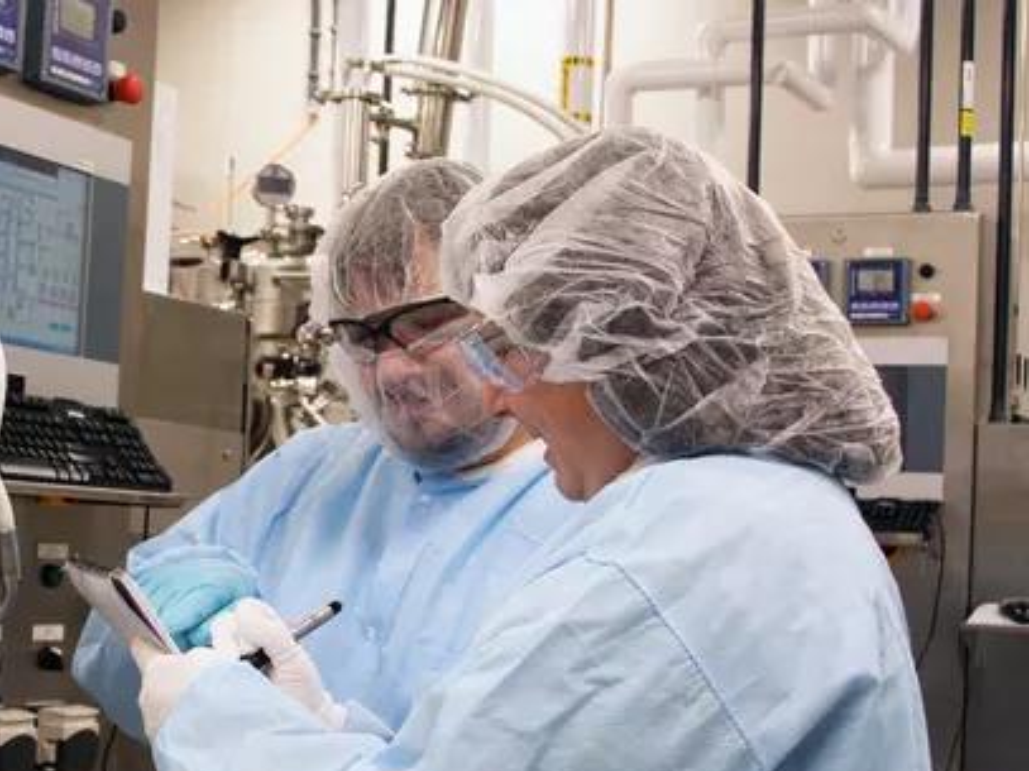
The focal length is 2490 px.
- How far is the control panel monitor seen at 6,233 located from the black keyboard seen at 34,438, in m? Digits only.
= 0.242
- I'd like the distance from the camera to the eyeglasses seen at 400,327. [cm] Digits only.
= 250.0
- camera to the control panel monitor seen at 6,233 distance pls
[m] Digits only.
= 2.844
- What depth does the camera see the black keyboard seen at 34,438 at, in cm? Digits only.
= 279.4
